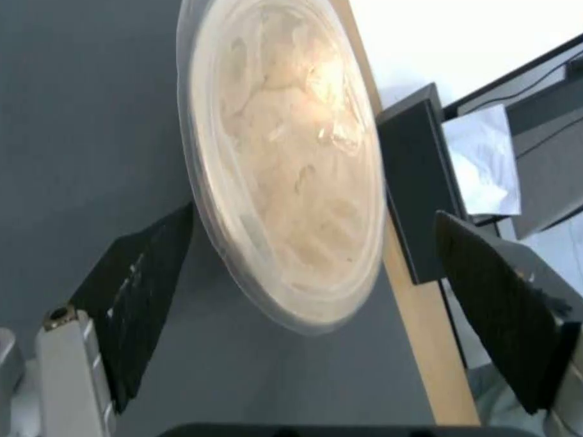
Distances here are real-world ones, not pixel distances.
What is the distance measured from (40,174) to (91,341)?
0.086 meters

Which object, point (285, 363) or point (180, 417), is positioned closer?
point (180, 417)

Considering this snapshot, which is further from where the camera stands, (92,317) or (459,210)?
(459,210)

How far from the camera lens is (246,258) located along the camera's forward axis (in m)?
0.111

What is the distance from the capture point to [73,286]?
12.7 centimetres

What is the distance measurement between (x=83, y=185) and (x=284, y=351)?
0.146m

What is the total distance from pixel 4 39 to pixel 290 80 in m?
0.153

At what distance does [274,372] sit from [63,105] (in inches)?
6.43

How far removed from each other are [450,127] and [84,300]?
0.469 meters

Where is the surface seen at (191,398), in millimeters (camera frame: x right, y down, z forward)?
(-52, 70, 158)

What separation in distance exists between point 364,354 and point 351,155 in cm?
15.2

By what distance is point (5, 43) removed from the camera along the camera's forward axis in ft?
0.412

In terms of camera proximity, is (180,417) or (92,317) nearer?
(92,317)

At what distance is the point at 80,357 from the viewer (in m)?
0.066

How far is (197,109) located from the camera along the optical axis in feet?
0.355

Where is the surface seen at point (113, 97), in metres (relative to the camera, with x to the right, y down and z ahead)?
(-0.091, -0.047, 0.158)

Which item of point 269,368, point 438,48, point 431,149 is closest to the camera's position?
point 269,368

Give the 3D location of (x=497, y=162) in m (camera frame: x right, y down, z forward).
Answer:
(0.281, -0.058, 0.425)

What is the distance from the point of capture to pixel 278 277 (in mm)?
122

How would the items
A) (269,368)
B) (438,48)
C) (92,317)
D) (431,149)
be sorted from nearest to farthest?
(92,317) < (269,368) < (431,149) < (438,48)

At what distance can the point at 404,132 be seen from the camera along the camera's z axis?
0.414m

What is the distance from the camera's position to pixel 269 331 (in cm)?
21.3

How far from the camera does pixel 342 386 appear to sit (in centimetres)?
26.6
